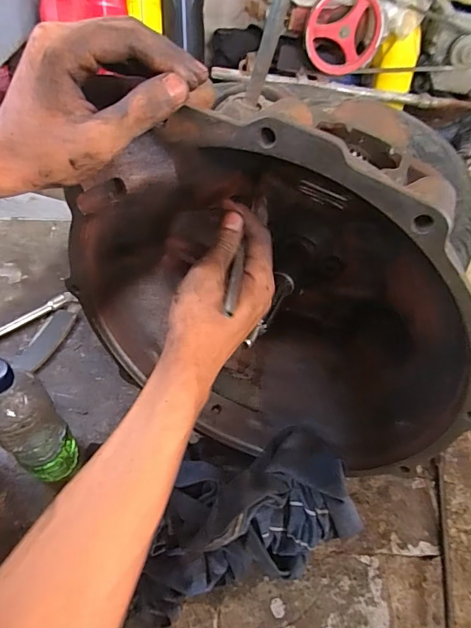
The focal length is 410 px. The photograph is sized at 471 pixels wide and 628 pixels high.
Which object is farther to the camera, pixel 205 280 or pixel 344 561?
pixel 344 561

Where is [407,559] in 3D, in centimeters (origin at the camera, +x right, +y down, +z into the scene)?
(20.8, 29.8, 50.5)

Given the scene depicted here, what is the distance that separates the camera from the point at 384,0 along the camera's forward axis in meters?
0.996

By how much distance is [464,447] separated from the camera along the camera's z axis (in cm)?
58.1

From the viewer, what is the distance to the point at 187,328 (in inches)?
11.22

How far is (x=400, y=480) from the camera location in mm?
559

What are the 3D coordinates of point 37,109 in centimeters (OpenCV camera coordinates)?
(-10.9, -11.2, 22.1)

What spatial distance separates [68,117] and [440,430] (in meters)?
0.340

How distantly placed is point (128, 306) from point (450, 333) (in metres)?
0.320

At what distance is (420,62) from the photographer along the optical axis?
1138 mm

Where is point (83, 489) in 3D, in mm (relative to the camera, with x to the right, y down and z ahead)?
(-90, 104, 238)

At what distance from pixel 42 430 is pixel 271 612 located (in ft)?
1.079

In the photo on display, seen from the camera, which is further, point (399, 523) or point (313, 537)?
point (399, 523)

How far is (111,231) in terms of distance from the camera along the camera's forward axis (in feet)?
1.265

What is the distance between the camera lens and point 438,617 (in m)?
0.478

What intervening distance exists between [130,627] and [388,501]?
0.343 meters

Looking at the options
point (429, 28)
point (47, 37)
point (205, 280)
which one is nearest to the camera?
point (47, 37)

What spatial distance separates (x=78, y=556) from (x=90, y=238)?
0.258 meters

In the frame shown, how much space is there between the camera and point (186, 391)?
268mm

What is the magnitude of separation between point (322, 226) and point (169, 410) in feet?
0.850

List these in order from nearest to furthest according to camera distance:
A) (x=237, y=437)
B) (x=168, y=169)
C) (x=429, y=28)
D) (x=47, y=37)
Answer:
(x=47, y=37)
(x=168, y=169)
(x=237, y=437)
(x=429, y=28)

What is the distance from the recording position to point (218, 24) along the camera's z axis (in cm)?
132.8

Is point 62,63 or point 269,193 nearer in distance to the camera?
point 62,63
